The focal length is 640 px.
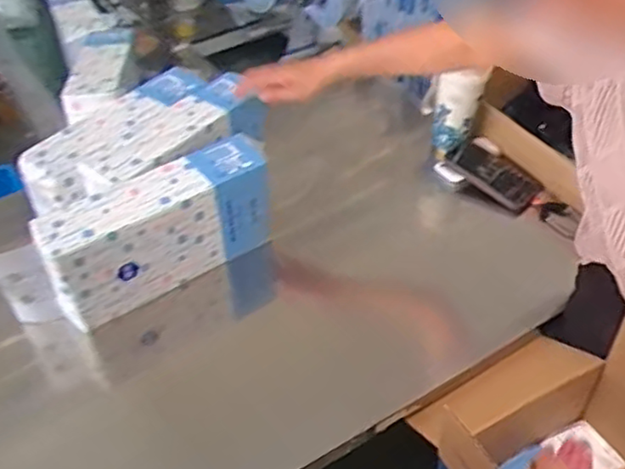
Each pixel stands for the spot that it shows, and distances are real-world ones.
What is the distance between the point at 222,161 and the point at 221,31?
1.867 metres

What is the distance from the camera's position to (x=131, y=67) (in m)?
1.100

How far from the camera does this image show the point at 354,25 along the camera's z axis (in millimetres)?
2133

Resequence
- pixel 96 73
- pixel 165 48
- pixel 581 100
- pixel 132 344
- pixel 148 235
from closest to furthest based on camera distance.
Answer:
pixel 581 100, pixel 148 235, pixel 132 344, pixel 96 73, pixel 165 48

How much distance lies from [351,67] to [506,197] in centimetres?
37.2

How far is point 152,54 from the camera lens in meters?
2.388

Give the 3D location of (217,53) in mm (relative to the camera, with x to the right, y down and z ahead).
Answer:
(-390, -746, 2650)

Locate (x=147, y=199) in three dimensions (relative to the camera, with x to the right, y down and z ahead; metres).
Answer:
(-0.223, -0.047, 0.867)

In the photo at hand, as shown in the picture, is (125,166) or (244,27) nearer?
(125,166)

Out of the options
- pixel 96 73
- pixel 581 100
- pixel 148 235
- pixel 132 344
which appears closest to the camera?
pixel 581 100

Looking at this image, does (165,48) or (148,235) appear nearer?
(148,235)

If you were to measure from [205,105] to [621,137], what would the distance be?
0.623 metres

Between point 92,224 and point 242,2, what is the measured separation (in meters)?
1.896

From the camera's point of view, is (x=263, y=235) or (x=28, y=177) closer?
(x=28, y=177)

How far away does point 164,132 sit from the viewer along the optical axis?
975mm

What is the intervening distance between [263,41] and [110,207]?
186.7 centimetres

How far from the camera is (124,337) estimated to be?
3.113 ft

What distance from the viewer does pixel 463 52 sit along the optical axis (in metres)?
0.873

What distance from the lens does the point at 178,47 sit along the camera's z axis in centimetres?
252.6

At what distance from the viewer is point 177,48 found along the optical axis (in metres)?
2.522

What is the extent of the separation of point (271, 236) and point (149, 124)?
0.256 metres

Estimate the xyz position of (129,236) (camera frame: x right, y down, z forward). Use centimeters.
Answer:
(-23.9, 0.3, 84.2)

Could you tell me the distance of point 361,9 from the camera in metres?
2.050
